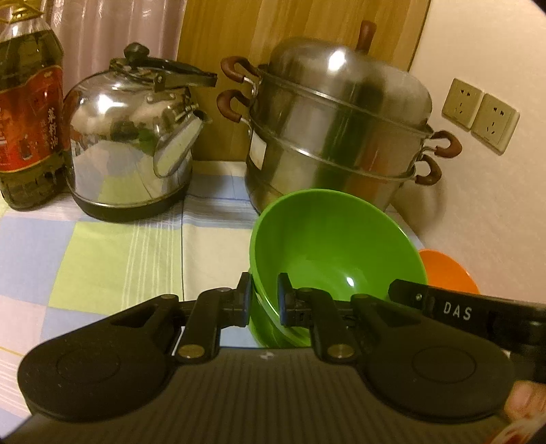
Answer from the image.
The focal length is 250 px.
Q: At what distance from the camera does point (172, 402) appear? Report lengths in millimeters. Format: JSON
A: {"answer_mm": 41}
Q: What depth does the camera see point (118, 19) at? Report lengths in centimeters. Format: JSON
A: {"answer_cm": 83.3}
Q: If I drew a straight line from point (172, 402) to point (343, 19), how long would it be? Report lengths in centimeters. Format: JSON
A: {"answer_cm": 58.3}
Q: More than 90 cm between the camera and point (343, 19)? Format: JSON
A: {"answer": false}
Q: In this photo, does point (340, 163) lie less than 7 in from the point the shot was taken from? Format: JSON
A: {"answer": false}
